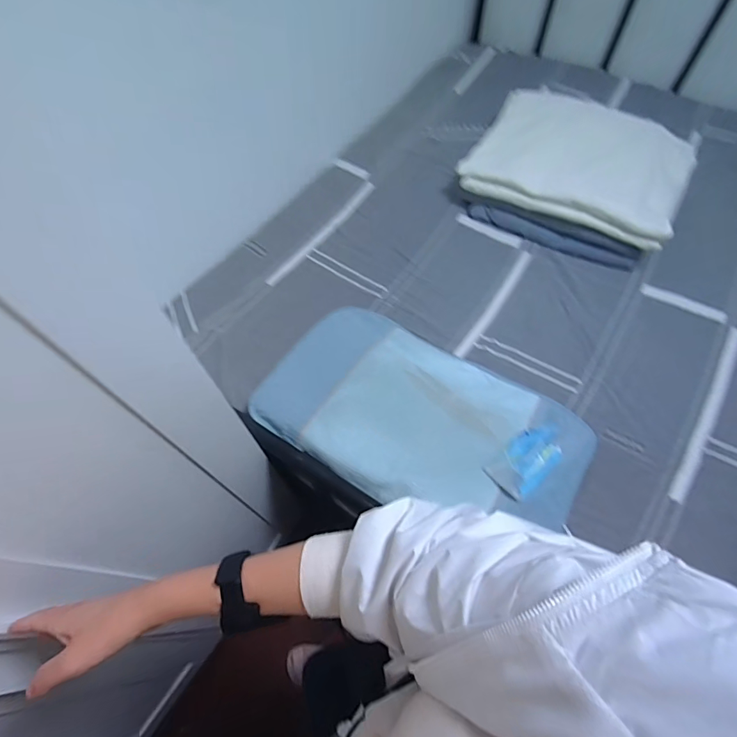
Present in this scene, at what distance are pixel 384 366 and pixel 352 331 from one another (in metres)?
0.14

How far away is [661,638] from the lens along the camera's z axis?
180 millimetres

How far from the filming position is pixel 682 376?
110.0 cm

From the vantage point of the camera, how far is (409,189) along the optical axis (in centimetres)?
149.2

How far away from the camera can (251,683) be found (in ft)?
4.23

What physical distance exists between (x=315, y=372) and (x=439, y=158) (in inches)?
41.37

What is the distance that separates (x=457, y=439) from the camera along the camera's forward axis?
0.93 m

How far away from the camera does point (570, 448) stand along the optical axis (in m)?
0.93

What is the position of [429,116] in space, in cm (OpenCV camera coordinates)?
(23.2, -95.5, 160.2)

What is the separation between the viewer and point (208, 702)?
1.25 metres

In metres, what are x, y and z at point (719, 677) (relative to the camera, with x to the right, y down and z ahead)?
(0.134, 0.118, 0.161)

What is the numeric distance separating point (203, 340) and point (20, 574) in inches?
26.52

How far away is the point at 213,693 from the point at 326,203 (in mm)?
1580

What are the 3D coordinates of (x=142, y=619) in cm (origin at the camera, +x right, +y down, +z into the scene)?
(-20.7, 23.0, 38.7)

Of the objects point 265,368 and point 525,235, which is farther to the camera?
point 525,235

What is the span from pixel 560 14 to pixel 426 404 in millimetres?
1987

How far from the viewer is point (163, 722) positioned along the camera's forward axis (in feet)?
3.90

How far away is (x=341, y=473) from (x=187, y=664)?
833 mm

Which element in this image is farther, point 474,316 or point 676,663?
point 474,316

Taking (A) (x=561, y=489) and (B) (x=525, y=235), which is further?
(B) (x=525, y=235)

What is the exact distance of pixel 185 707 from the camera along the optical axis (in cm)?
123.3

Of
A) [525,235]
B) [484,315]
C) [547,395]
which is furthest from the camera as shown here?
[525,235]

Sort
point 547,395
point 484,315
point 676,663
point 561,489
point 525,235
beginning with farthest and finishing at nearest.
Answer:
1. point 525,235
2. point 484,315
3. point 547,395
4. point 561,489
5. point 676,663
